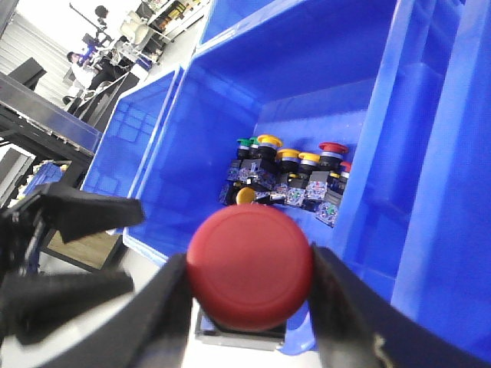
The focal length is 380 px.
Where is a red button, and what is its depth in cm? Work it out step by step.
Position in the image: (249, 254)
Edges: (245, 204), (254, 330)
Size in the image = sqrt((254 - 245)**2 + (330 - 204)**2) = 126 px
True size ~ 3.7 cm
Depth = focal length * true size / size in the image = 380 * 3.7 / 126 = 11.2 cm
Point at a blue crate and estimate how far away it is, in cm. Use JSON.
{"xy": [140, 111], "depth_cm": 101.5}
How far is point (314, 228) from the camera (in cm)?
49.0
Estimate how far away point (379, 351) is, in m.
0.06
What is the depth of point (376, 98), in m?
0.27
